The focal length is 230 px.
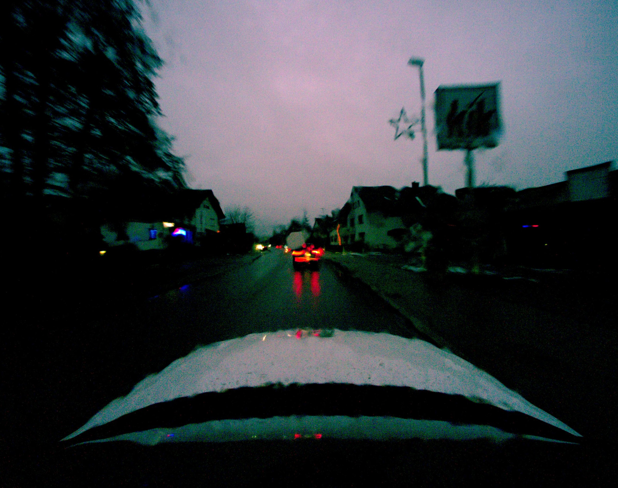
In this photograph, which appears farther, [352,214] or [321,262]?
[352,214]

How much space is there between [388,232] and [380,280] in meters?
28.5

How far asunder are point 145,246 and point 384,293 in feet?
95.5

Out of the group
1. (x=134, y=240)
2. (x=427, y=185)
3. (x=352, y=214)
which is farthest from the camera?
(x=352, y=214)

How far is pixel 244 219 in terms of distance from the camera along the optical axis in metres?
54.4

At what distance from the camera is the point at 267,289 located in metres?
7.98

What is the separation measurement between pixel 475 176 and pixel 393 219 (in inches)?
1140

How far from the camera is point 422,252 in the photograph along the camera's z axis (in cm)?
1046

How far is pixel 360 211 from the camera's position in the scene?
38.2 metres

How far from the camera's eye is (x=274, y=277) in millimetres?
10909

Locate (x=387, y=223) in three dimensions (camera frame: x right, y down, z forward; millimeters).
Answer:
(11466, -2932, 35608)

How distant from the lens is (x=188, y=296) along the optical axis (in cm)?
762

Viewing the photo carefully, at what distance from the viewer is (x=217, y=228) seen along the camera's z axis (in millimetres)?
44809

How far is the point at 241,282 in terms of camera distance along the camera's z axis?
32.0 ft

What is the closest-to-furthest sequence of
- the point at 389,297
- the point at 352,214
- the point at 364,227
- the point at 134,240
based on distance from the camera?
the point at 389,297 → the point at 134,240 → the point at 364,227 → the point at 352,214

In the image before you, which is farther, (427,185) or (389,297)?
(427,185)

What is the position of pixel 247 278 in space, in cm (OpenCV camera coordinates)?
(-314, 166, 1100)

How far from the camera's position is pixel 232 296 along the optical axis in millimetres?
7081

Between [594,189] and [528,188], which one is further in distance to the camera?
[528,188]

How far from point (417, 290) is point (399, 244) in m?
30.7

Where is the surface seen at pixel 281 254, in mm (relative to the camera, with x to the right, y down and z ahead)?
(-5327, 1917, 39042)

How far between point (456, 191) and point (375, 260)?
16218 millimetres

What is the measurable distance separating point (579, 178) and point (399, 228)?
24813 mm
